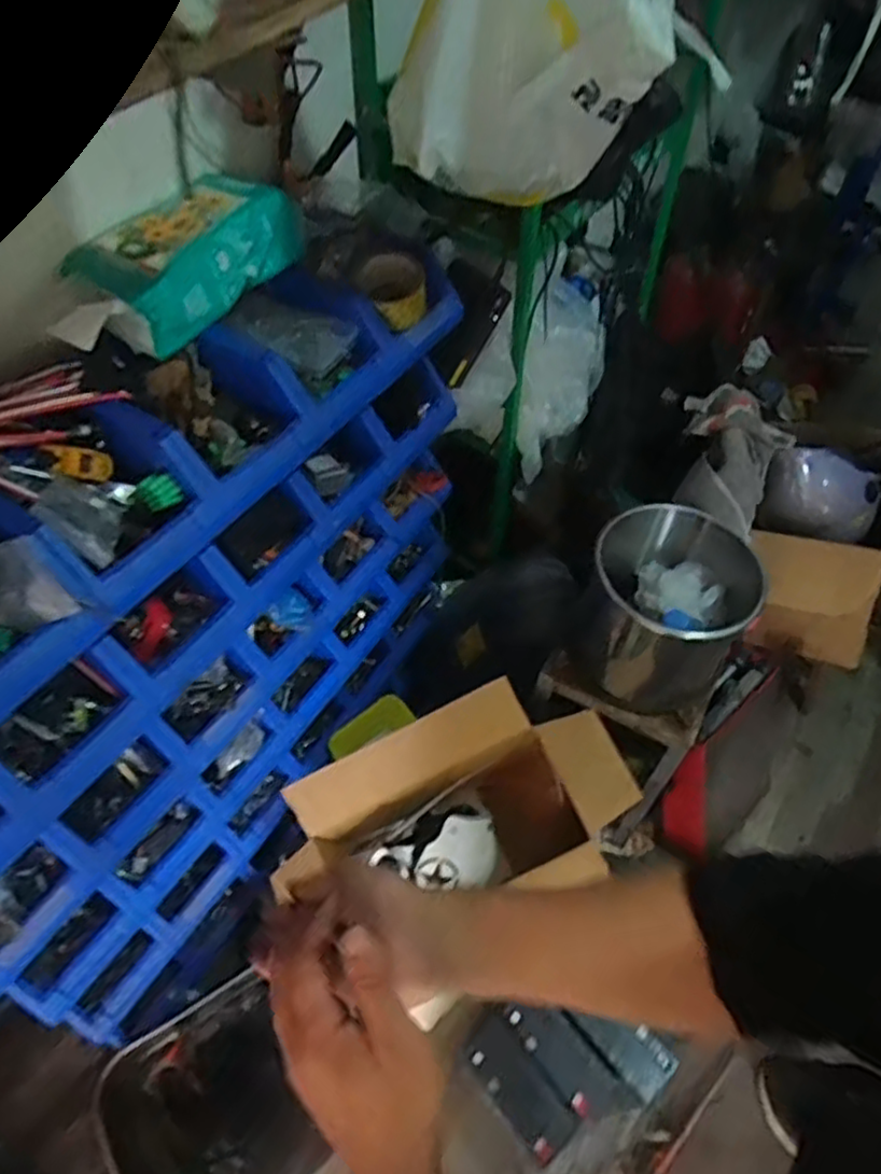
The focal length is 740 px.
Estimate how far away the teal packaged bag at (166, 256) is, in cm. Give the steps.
Opposite edges: (97, 327), (287, 194)
Physical size ≈ 26.4 cm
Size in pixels = √((287 - 97)² + (327 - 194)²) = 232 px
Depth = focal length · physical size / size in pixels = 740 · 26.4 / 232 = 84.2 cm
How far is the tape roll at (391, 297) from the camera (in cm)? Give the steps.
Opposite edges: (397, 251), (397, 332)
Physical size ≈ 10.4 cm
Size in pixels = 332 - 251 = 81 px
Depth = focal length · physical size / size in pixels = 740 · 10.4 / 81 = 95.0 cm
